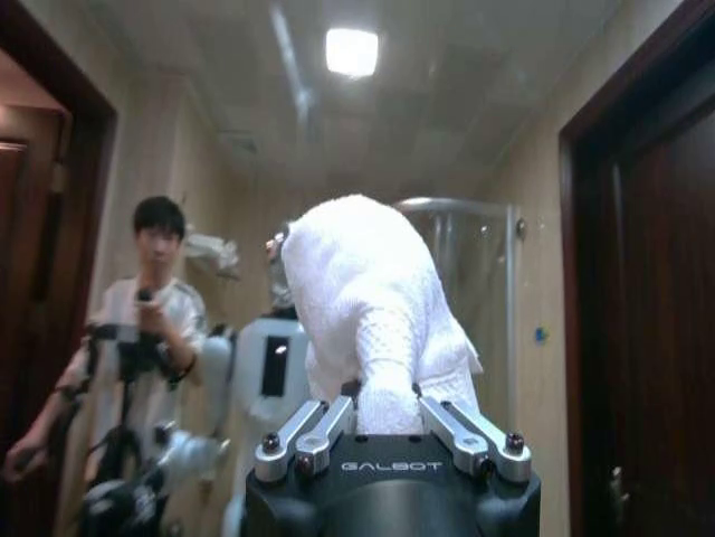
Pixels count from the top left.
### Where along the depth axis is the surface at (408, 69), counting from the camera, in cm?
179.5 centimetres

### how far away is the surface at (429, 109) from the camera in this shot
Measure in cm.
201.9 centimetres

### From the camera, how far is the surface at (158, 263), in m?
1.435 metres

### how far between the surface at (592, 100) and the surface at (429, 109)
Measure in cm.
80.0 centimetres

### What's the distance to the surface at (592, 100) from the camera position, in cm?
147.2 centimetres

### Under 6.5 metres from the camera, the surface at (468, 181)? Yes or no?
yes

